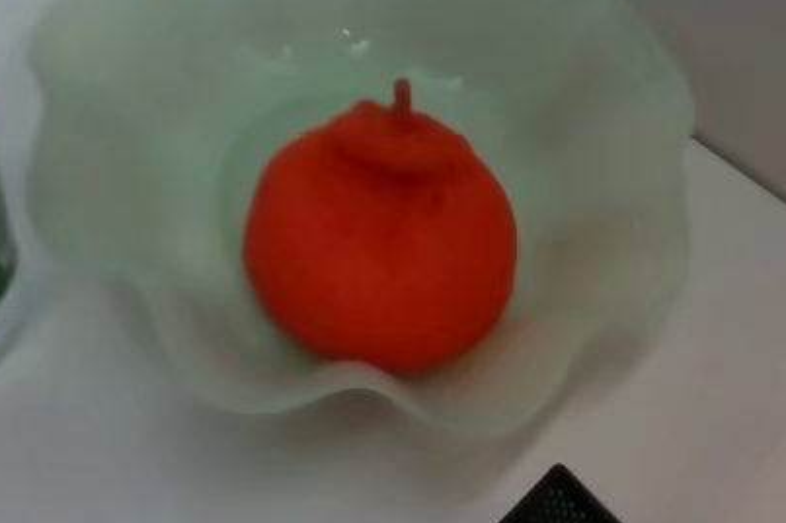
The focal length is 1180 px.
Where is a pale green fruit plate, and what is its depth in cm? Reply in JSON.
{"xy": [272, 4], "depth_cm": 44.8}
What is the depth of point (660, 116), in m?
0.393
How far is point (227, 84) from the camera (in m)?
0.441
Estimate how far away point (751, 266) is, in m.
0.419
